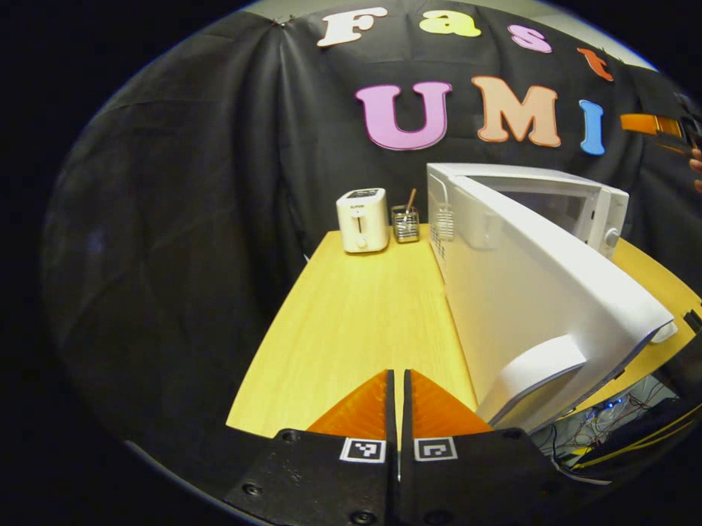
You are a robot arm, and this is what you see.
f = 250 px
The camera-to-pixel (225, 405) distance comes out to 478 millimeters.
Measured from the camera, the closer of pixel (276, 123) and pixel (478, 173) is pixel (478, 173).
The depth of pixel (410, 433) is 72 millimeters.
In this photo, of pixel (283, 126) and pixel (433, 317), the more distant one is pixel (283, 126).
